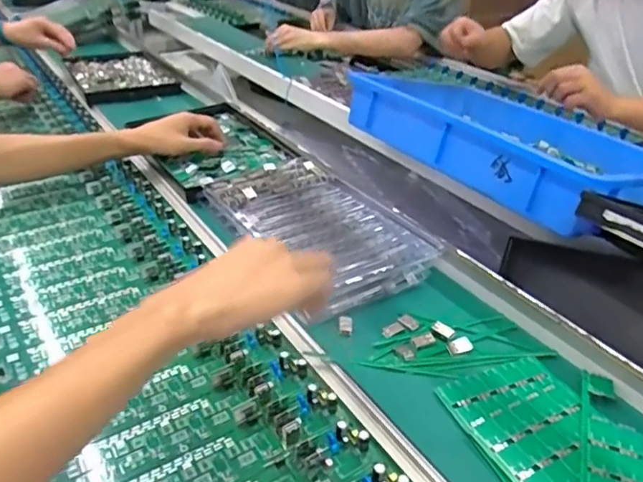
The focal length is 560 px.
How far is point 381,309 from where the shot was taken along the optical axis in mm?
586

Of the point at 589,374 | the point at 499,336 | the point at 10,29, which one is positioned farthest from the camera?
the point at 10,29

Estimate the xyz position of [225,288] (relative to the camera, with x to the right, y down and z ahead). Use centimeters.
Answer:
(-6.5, 3.2, 38.0)

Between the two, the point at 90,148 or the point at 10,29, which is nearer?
the point at 90,148

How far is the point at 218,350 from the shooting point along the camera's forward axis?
0.54 metres

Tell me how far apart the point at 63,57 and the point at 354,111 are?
0.74 m

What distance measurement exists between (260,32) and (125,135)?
126.1 centimetres

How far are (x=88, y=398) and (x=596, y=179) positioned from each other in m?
0.52

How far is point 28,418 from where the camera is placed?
314 mm

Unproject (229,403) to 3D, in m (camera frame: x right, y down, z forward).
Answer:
(-0.081, 0.143, 0.498)

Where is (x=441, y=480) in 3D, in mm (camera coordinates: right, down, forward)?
(91, 182, 430)

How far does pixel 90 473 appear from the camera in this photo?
0.43 metres

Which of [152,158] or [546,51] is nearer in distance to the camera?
[152,158]

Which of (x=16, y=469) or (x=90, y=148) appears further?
(x=90, y=148)

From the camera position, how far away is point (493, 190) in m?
0.69

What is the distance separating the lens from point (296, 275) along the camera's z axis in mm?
415

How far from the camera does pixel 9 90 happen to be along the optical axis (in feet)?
3.52

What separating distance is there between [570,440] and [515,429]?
0.137ft

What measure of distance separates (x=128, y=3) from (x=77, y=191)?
851mm

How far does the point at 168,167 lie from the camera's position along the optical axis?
84.2 centimetres

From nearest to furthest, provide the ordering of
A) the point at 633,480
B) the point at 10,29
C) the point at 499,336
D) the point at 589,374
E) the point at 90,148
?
the point at 633,480
the point at 589,374
the point at 499,336
the point at 90,148
the point at 10,29

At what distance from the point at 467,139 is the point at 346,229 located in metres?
0.19

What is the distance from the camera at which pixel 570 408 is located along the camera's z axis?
0.48 m
